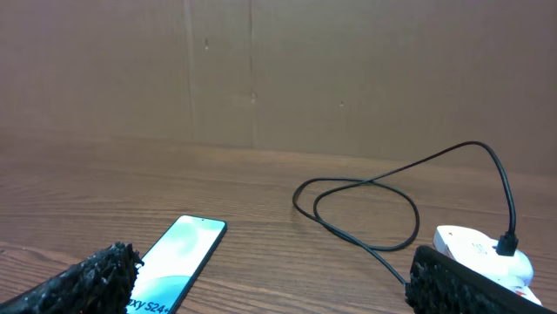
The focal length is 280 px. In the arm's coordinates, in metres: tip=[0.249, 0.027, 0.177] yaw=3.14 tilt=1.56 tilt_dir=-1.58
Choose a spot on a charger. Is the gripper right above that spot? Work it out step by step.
Charger: at (474, 250)
Where the gripper would land: below the picture
Gap right in the picture ≈ 0.210 m
Gap up in the picture ≈ 0.154 m
Picture right, in the arm's axes = (cos(yaw), sin(yaw)) = (cos(3.14), sin(3.14)) = (-1.000, 0.002)
Picture up, in the arm's axes = (-sin(yaw), cos(yaw)) = (-0.002, -1.000)
Move = gap right * picture right + gap up * picture up = 0.210 * (-1.000, 0.002) + 0.154 * (-0.002, -1.000) = (-0.210, -0.154) m
Goal = tip + move = (0.249, 0.027) + (-0.210, -0.154) = (0.039, -0.127) m
Distance to move = sqrt((-0.210)^2 + (-0.154)^2) = 0.260 m
Lined up (within 0.02 m)? 0.260 >= 0.02, so no
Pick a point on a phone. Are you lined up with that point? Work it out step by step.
Phone: at (178, 261)
Where the gripper would land: below the picture
Gap right in the picture ≈ -0.115 m
Gap up in the picture ≈ 0.181 m
Picture right, in the arm's axes = (cos(yaw), sin(yaw)) = (cos(3.14), sin(3.14)) = (-1.000, 0.002)
Picture up, in the arm's axes = (-sin(yaw), cos(yaw)) = (-0.002, -1.000)
Move = gap right * picture right + gap up * picture up = -0.115 * (-1.000, 0.002) + 0.181 * (-0.002, -1.000) = (0.115, -0.181) m
Goal = tip + move = (0.249, 0.027) + (0.115, -0.181) = (0.364, -0.154) m
Distance to move = sqrt(0.115^2 + (-0.181)^2) = 0.214 m
Lined up (within 0.02 m)? 0.214 >= 0.02, so no
